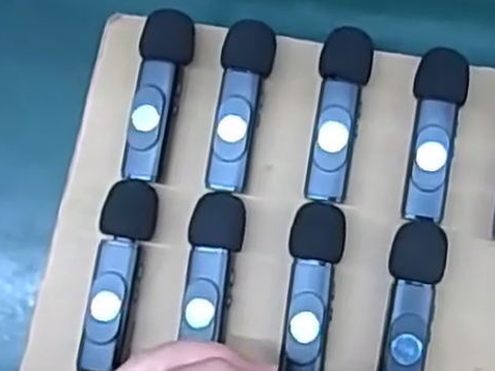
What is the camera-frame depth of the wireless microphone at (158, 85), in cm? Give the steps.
Opposite edges: (172, 9), (146, 182)
Physical size across the view ≈ 6.6 cm
Size in pixels = √((172 − 146)² + (182 − 9)²) = 175 px
Focal length ≈ 790 px
Distance from the camera = focal length × physical size ÷ size in pixels = 790 × 6.6 ÷ 175 = 29.8 cm
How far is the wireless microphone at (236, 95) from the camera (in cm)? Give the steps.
Opposite edges: (254, 20), (223, 190)
Physical size across the view ≈ 6.5 cm
Size in pixels = √((254 − 223)² + (190 − 20)²) = 173 px
Distance from the camera = focal length × physical size ÷ size in pixels = 790 × 6.5 ÷ 173 = 29.7 cm
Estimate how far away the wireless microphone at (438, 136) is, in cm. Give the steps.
Opposite edges: (446, 48), (421, 219)
Physical size across the view ≈ 6.4 cm
Size in pixels = √((446 − 421)² + (219 − 48)²) = 173 px
Distance from the camera = focal length × physical size ÷ size in pixels = 790 × 6.4 ÷ 173 = 29.2 cm
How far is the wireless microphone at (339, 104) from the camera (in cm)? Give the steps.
Opposite edges: (350, 26), (328, 202)
Physical size across the view ≈ 6.6 cm
Size in pixels = √((350 − 328)² + (202 − 26)²) = 177 px
Distance from the camera = focal length × physical size ÷ size in pixels = 790 × 6.6 ÷ 177 = 29.5 cm
